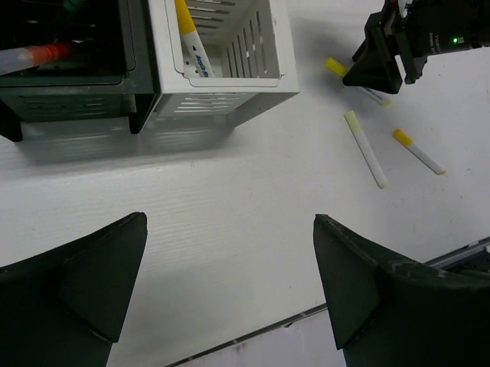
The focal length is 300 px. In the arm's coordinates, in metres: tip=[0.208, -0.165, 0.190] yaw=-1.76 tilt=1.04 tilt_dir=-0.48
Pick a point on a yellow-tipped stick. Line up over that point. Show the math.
Yellow-tipped stick: at (187, 30)
Going straight down, the gripper lands at: (158, 215)
Error right in the image: about -0.001 m
Error up in the image: about 0.144 m
Image right, in the arm's axes = (cos(yaw), sin(yaw)) = (cos(-1.76), sin(-1.76)) = (-0.188, -0.982)
Image up, in the arm's axes = (-sin(yaw), cos(yaw)) = (0.982, -0.188)
Move = error right * image right + error up * image up = -0.001 * (-0.188, -0.982) + 0.144 * (0.982, -0.188) = (0.142, -0.026) m
Target = tip + move = (0.208, -0.165) + (0.142, -0.026) = (0.350, -0.191) m
Distance to move = sqrt(0.142^2 + (-0.026)^2) = 0.144 m
Lined up before the move (within 0.02 m)? 0.144 >= 0.02, so no
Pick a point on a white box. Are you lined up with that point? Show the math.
White box: at (230, 99)
Going straight down, the gripper lands at: (158, 215)
Error right in the image: about 0.043 m
Error up in the image: about 0.102 m
Image right, in the arm's axes = (cos(yaw), sin(yaw)) = (cos(-1.76), sin(-1.76)) = (-0.188, -0.982)
Image up, in the arm's axes = (-sin(yaw), cos(yaw)) = (0.982, -0.188)
Move = error right * image right + error up * image up = 0.043 * (-0.188, -0.982) + 0.102 * (0.982, -0.188) = (0.092, -0.061) m
Target = tip + move = (0.208, -0.165) + (0.092, -0.061) = (0.300, -0.226) m
Distance to move = sqrt(0.092^2 + (-0.061)^2) = 0.110 m
Lined up (within 0.02 m)? 0.110 >= 0.02, so no
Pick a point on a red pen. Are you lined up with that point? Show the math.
Red pen: at (34, 56)
Going straight down, the gripper lands at: (158, 215)
Error right in the image: about -0.097 m
Error up in the image: about 0.096 m
Image right, in the arm's axes = (cos(yaw), sin(yaw)) = (cos(-1.76), sin(-1.76)) = (-0.188, -0.982)
Image up, in the arm's axes = (-sin(yaw), cos(yaw)) = (0.982, -0.188)
Move = error right * image right + error up * image up = -0.097 * (-0.188, -0.982) + 0.096 * (0.982, -0.188) = (0.113, 0.077) m
Target = tip + move = (0.208, -0.165) + (0.113, 0.077) = (0.321, -0.088) m
Distance to move = sqrt(0.113^2 + 0.077^2) = 0.137 m
Lined up (within 0.02 m)? 0.137 >= 0.02, so no
